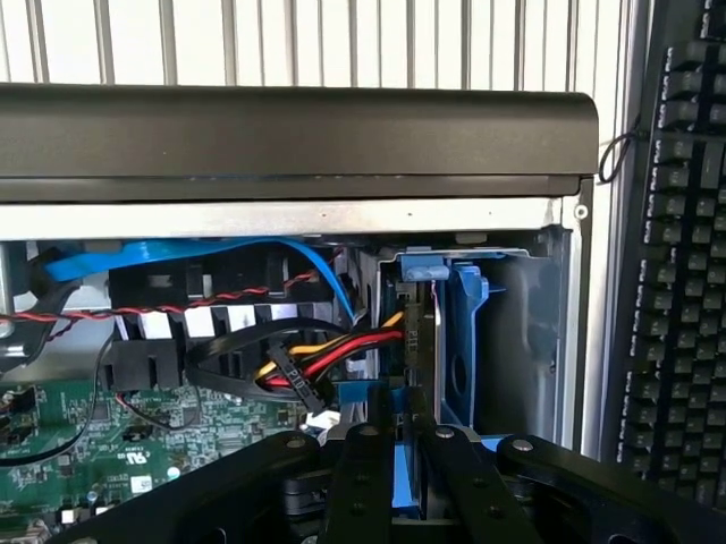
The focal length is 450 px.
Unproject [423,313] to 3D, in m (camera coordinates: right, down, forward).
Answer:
(0.024, 0.014, 0.174)

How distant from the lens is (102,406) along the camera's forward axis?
0.968ft

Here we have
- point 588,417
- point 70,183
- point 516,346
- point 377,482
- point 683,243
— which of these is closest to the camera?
point 377,482

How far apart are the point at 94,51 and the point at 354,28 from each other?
172 millimetres

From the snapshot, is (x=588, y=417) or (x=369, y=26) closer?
(x=369, y=26)

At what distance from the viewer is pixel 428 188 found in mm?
150

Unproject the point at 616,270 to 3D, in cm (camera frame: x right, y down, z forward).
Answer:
(20.2, -0.5, 35.2)

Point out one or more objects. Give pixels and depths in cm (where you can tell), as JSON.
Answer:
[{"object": "disk", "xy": [416, 341], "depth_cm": 16.8}, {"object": "blue flat cable", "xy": [179, 253]}, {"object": "black keyboard", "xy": [681, 261], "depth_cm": 31.8}]

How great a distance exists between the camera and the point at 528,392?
0.200 m

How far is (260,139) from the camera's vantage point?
0.459 ft

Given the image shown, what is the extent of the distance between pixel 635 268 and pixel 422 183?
260 mm

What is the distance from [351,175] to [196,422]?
0.234 meters

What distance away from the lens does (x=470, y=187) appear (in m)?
0.151

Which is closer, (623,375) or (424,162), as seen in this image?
(424,162)

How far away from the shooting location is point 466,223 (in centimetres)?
15.3

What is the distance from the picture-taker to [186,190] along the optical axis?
14.0cm

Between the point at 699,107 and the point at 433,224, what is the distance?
0.277 m

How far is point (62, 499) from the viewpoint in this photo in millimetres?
299
